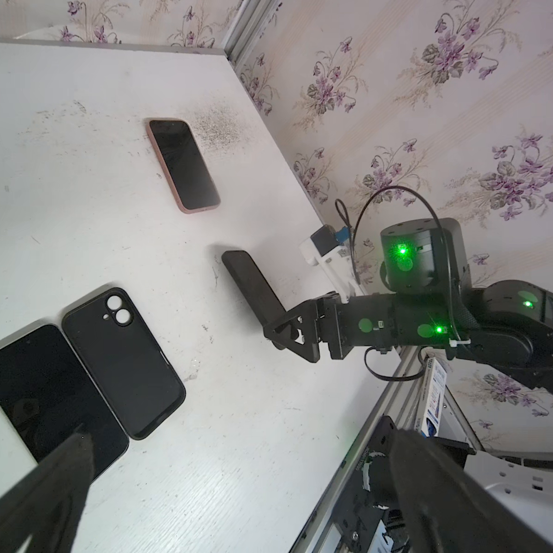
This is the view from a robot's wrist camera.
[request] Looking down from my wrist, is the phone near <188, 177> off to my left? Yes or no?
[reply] Yes
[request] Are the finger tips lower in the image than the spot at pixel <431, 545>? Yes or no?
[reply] No
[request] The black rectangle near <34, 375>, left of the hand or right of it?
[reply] Left
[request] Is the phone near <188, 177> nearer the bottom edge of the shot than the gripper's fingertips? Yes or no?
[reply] No
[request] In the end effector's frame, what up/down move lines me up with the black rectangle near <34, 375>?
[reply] Down 12.8 cm
